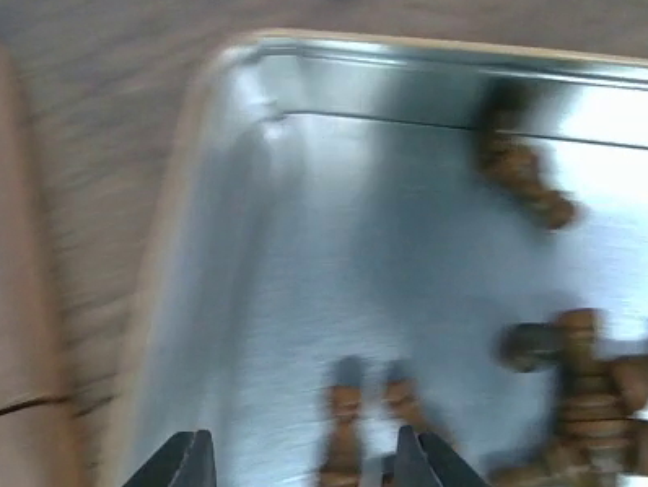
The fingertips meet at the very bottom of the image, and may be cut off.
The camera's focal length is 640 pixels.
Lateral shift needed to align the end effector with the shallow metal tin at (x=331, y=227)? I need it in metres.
0.010 right
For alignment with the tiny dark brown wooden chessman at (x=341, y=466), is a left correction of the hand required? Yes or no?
No
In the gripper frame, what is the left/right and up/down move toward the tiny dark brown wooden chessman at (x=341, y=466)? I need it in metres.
0.011 right; 0.066 down
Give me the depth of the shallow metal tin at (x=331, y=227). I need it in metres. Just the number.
0.214
